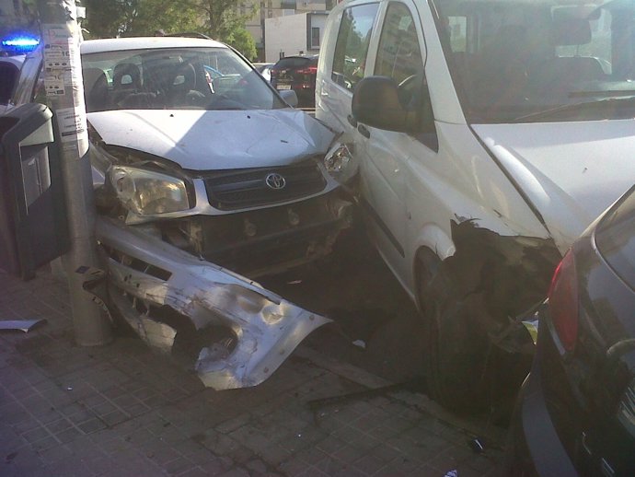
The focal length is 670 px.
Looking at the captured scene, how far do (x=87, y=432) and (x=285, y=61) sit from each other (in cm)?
1328

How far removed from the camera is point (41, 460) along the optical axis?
10.3 feet

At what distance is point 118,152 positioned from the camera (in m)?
4.14

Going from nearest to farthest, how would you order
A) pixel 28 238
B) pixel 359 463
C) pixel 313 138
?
pixel 359 463 < pixel 28 238 < pixel 313 138

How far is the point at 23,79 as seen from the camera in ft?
18.8

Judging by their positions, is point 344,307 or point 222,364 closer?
point 222,364

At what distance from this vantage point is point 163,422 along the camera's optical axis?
3.46m

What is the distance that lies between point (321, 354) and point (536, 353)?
7.39 feet

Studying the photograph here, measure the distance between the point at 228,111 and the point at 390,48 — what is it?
1273 millimetres

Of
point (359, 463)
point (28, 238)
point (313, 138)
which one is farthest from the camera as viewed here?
point (313, 138)

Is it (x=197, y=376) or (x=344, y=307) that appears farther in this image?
(x=344, y=307)

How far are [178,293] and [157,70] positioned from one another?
96.8 inches

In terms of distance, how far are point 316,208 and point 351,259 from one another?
677 mm

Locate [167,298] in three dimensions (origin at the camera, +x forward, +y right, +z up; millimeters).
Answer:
(3549, -797, -321)

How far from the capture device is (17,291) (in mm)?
5336

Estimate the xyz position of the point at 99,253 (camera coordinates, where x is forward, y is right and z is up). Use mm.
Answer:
(4145, -1355, -95)

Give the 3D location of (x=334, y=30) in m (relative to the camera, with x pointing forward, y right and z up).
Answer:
(6.14, 0.16, 1.92)

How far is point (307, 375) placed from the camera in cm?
397

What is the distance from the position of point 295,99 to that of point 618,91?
295 cm

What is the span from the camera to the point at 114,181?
391 cm

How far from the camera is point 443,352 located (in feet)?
10.5

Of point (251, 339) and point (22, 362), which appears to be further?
point (22, 362)

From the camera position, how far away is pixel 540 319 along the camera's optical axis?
7.29 feet
